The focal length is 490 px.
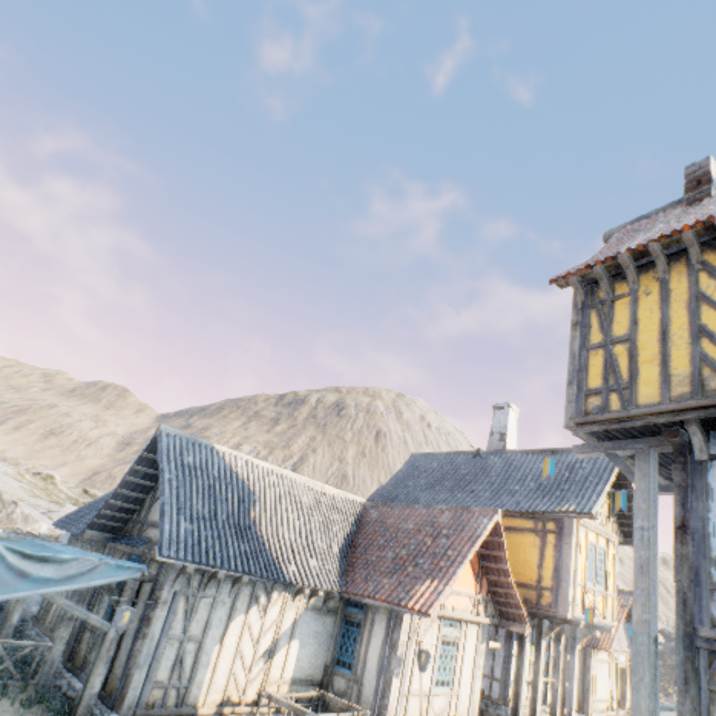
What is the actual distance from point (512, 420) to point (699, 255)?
14832mm

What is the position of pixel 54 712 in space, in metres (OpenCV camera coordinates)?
(-6.24, 7.39, 10.20)

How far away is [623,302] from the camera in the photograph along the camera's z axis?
850cm

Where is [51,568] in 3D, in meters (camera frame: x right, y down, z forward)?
(-5.88, 4.12, 9.72)

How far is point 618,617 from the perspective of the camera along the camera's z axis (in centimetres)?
2346

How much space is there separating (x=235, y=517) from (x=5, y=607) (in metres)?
10.3

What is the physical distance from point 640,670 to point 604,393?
417cm

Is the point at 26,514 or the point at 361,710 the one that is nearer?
the point at 361,710

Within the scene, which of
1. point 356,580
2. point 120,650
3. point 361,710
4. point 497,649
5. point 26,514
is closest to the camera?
point 120,650

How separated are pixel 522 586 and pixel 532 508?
2562mm

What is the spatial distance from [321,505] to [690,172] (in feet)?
43.2

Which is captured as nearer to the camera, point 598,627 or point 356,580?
point 356,580

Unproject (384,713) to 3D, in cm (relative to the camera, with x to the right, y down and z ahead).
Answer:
(65, 855, 1117)

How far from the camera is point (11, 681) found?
1133 cm

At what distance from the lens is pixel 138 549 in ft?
39.9

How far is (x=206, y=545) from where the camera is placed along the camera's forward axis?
36.7ft

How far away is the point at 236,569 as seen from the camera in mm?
11224

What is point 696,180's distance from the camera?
10.0 metres

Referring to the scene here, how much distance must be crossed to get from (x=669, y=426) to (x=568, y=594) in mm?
9463

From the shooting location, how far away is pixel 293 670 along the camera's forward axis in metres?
12.3

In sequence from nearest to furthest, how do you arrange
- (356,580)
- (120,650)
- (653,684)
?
(653,684) → (120,650) → (356,580)

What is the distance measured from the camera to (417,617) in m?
12.3

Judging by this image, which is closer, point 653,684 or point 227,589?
point 653,684
